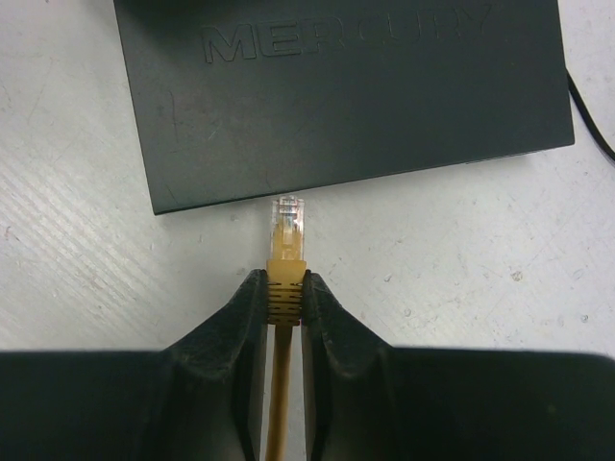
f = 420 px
What distance is the plug near [287, 226] from the camera at? 13.9 centimetres
How far from the dark grey switch near [340, 107] is the plug near [287, 226]? 4.4 centimetres
What is the Euclidean distance between the point at [111, 140] and the point at [201, 334]? 9.3 centimetres
